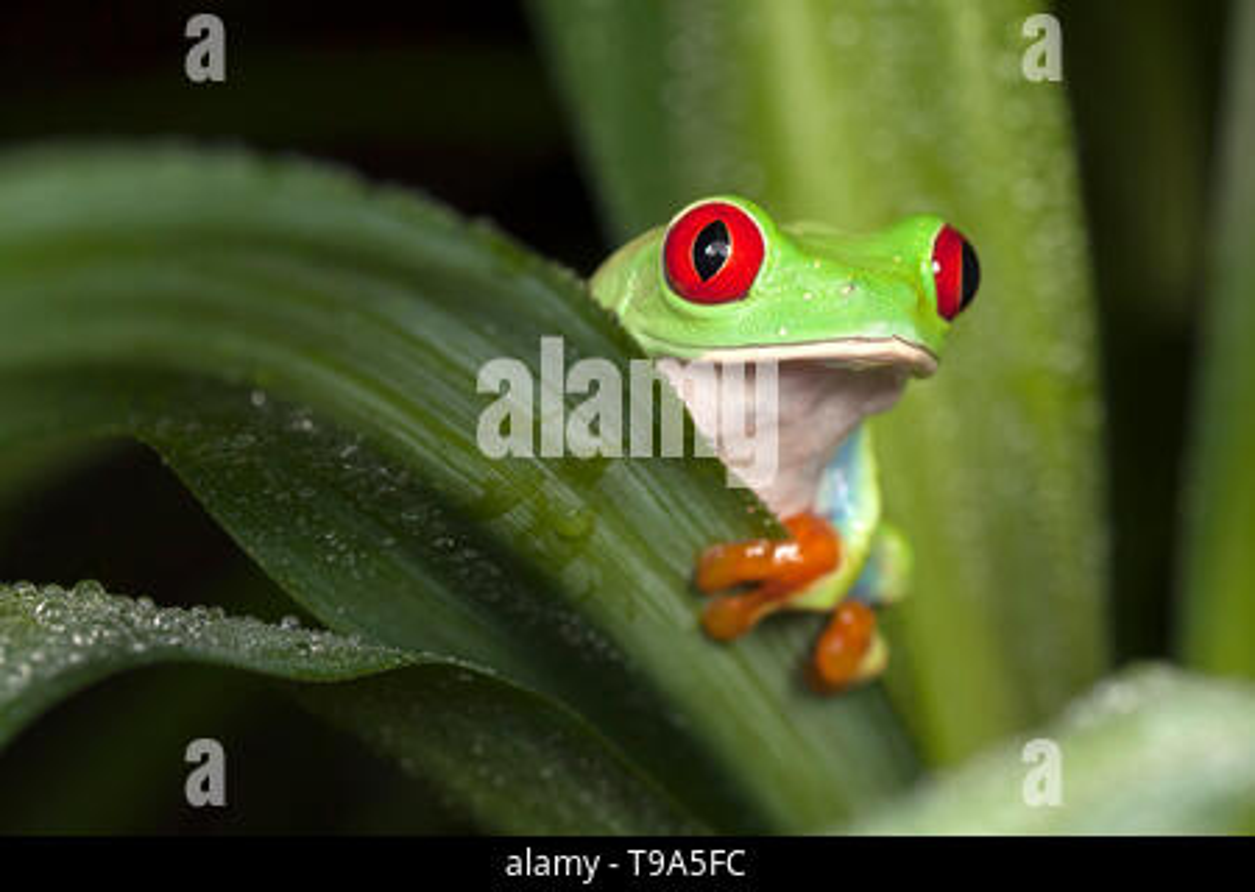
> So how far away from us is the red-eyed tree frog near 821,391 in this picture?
approx. 14.1 centimeters
